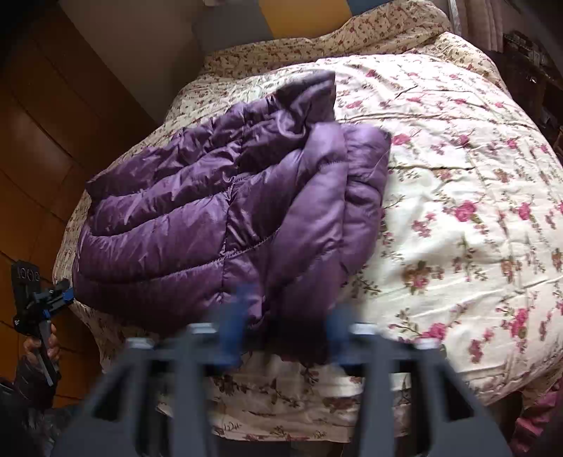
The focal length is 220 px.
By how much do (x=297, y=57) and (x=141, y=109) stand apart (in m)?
1.465

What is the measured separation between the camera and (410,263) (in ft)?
0.533

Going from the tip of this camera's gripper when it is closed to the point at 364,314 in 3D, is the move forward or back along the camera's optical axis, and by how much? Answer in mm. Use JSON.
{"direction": "forward", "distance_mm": 31}

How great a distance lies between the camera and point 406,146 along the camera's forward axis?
21.7 cm

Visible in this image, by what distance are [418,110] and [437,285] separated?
26.0cm

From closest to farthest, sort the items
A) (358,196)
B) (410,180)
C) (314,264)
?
(314,264) → (358,196) → (410,180)

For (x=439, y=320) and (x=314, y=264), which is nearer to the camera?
(x=314, y=264)

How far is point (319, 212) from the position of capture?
0.381 ft

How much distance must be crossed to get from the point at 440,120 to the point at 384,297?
10.56 inches

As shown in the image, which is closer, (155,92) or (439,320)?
(439,320)

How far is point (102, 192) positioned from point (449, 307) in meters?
0.484

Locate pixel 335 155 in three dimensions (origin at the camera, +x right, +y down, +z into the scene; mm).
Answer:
(36, -54, 135)

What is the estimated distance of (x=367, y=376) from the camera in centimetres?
5.3

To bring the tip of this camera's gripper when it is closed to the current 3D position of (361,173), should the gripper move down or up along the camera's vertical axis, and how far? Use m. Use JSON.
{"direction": "up", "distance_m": 0.080}

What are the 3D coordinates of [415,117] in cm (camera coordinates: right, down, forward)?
(19.4, -17.2, 23.3)

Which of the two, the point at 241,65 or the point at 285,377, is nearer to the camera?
the point at 285,377

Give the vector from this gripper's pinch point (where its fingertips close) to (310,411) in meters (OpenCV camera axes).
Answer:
(0.024, 0.110, 0.006)

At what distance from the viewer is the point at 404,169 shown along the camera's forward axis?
0.672ft

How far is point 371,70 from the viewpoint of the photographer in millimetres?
312

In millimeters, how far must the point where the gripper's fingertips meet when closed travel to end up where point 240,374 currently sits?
109

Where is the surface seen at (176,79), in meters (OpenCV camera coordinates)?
(-0.764, -1.148, 1.130)

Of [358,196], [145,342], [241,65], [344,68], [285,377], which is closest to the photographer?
[145,342]

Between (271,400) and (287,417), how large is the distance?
0.022 meters

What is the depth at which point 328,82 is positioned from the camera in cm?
15.8

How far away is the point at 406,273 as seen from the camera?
0.527ft

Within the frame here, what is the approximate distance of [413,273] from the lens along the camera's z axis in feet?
0.518

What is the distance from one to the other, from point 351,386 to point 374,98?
385mm
